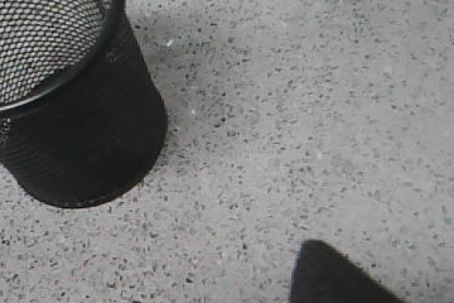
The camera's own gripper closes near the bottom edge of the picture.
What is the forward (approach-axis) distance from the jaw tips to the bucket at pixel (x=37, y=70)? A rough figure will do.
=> 20 centimeters
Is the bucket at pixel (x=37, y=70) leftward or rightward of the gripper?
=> left
